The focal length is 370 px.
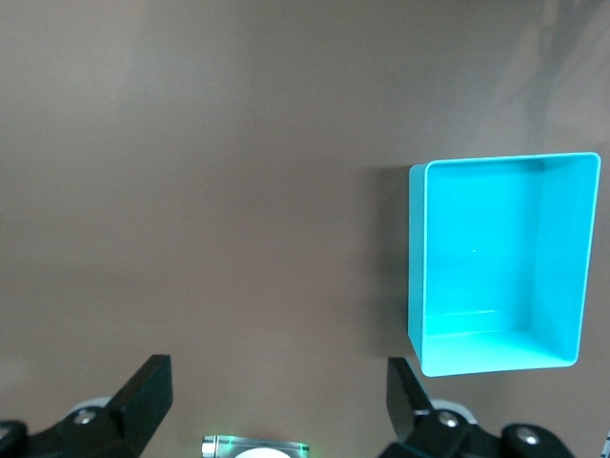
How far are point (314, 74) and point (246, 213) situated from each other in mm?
217

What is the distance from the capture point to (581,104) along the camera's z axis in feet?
1.74

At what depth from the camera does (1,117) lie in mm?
509

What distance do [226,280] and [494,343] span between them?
1.394 ft

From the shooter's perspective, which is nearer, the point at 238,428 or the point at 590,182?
the point at 590,182

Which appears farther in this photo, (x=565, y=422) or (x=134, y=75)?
(x=565, y=422)

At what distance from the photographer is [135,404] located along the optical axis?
11.9 cm

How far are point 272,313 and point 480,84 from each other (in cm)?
46.0

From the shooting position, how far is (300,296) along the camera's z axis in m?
0.58

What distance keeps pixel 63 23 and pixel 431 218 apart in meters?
0.58

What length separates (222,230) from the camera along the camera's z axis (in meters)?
0.55

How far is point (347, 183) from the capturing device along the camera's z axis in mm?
543

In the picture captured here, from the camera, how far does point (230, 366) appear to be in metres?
0.60

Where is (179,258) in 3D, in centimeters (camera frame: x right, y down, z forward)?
(-19.5, 4.2, 56.0)

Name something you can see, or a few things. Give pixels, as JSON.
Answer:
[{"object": "box", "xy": [416, 267]}]

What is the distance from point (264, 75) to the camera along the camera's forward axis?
0.51 meters

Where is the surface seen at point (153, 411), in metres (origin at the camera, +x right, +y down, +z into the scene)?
(-0.056, 0.066, 0.133)
